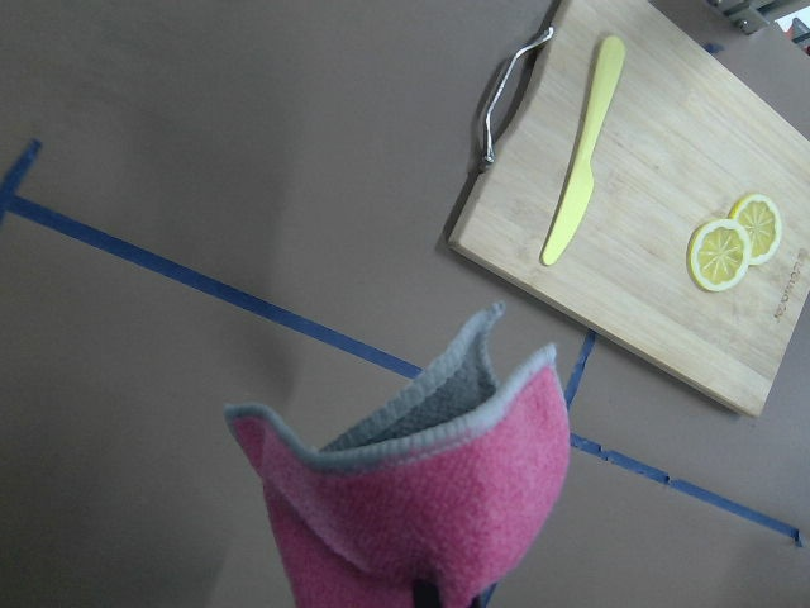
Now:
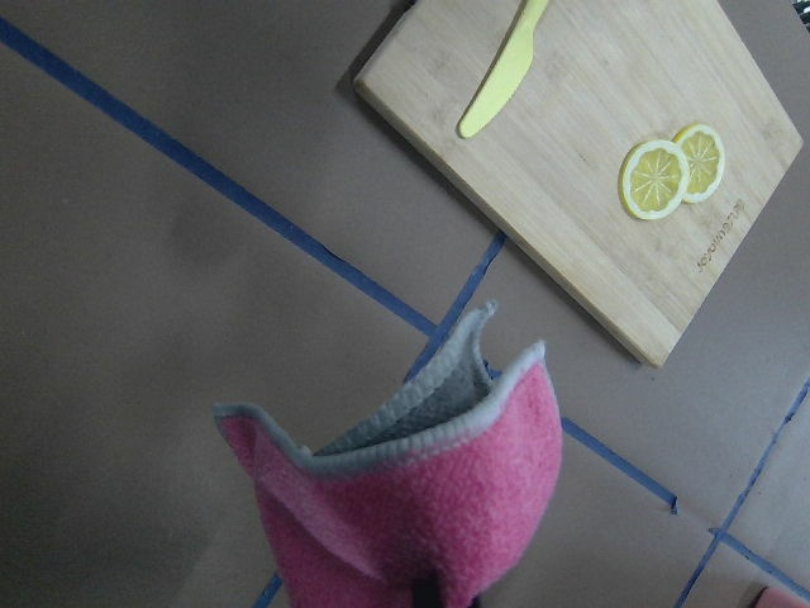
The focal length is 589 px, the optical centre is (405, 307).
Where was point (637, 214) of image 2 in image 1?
[709, 288]
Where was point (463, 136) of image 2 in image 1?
[546, 263]
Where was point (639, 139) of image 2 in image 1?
[699, 223]
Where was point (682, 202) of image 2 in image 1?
[749, 266]
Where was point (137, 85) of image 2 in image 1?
[285, 291]
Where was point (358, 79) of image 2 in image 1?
[452, 240]
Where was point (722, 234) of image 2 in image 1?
[791, 284]
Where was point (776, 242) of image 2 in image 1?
out of view
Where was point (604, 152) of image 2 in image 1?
[669, 243]
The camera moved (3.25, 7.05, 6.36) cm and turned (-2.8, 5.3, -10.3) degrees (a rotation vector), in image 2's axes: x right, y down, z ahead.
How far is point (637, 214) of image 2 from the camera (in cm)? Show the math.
In image 1: (709, 288)
Lens distortion: small
With the camera's turn undone = (709, 288) rotated by (2.8, -5.3, 10.3) degrees = (644, 308)
Disparity in y = 308 - 214 = 94 px
Pixels from centre = 308 - 307 = 1 px
Depth = (focal length * move down - pixels from centre * move ahead) / disparity = (589 * 7.05 - 1 * 6.36) / 94 = (4152.45 - 6.36) / 94 = 4146.09 / 94 = 44.1 cm
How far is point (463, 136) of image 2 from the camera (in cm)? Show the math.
In image 1: (546, 263)
Lens distortion: small
With the camera's turn undone = (546, 263) rotated by (2.8, -5.3, 10.3) degrees = (498, 256)
Disparity in y = 256 - 136 = 120 px
Pixels from centre = 256 - 307 = -51 px
Depth = (focal length * move down - pixels from centre * move ahead) / disparity = (589 * 7.05 - (-51) * 6.36) / 120 = (4152.45 - (-324.36)) / 120 = 4476.81 / 120 = 37.3 cm
